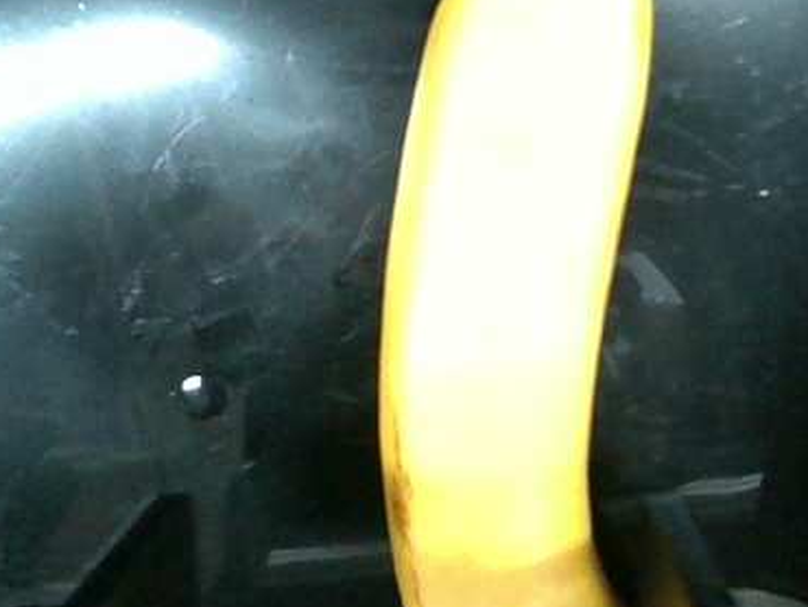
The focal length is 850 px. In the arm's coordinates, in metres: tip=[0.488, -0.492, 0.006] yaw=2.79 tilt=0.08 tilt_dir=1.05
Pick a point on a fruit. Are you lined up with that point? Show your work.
Fruit: pixel (409, 562)
Going straight down, the gripper lands at: (416, 549)
Error right in the picture ~ 0.001 m
Error up in the picture ~ 0.016 m
Picture right, in the arm's axes = (cos(yaw), sin(yaw)) = (cos(2.79), sin(2.79)) = (-0.939, 0.344)
Picture up, in the arm's axes = (-sin(yaw), cos(yaw)) = (-0.344, -0.939)
Move = error right * picture right + error up * picture up = 0.001 * (-0.939, 0.344) + 0.016 * (-0.344, -0.939) = (-0.006, -0.015) m
Goal = tip + move = (0.488, -0.492) + (-0.006, -0.015) = (0.482, -0.507) m
Length of the move = sqrt((-0.006)**2 + (-0.015)**2) = 0.016 m
Lined up (within 0.02 m)? 0.016 < 0.02, so yes
